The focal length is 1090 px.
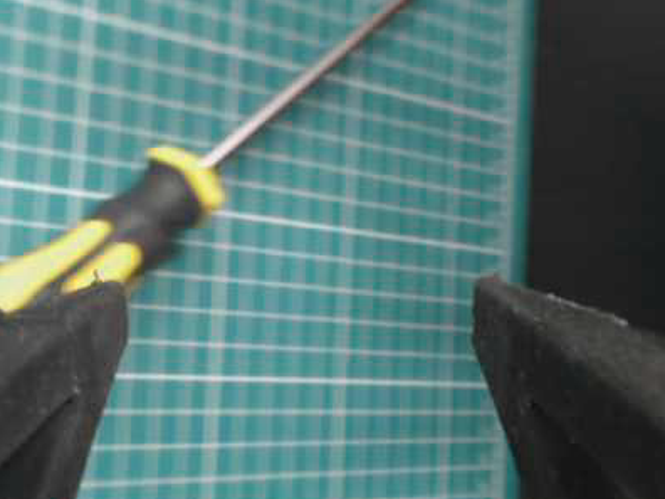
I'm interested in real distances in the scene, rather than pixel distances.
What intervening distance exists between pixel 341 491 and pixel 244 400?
0.048m

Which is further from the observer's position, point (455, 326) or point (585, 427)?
point (455, 326)

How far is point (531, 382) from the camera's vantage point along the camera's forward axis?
0.443ft

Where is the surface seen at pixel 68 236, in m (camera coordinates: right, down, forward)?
(-0.065, -0.003, 0.266)

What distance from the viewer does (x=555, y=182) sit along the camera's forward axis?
417mm

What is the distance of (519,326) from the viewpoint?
0.451 ft

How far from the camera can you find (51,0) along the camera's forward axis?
0.282 meters

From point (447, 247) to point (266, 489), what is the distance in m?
0.108

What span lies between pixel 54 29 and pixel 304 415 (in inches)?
5.35

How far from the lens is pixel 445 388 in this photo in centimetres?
37.4

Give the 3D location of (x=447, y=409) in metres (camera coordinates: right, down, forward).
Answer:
(0.039, 0.055, 0.375)

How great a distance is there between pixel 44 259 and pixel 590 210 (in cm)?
24.3

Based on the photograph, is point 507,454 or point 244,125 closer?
point 244,125

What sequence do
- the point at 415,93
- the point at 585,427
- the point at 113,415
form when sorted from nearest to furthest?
the point at 585,427 → the point at 113,415 → the point at 415,93

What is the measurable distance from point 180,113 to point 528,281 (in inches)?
6.24

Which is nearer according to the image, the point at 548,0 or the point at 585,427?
the point at 585,427

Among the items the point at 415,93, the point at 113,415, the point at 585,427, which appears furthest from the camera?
the point at 415,93

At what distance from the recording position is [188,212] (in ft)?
0.946

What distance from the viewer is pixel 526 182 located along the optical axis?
406mm

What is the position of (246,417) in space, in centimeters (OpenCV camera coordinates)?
(-2.5, 4.9, 32.0)

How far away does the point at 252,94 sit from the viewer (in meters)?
0.324

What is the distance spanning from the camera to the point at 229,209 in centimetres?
31.8

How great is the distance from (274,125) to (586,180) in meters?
0.153
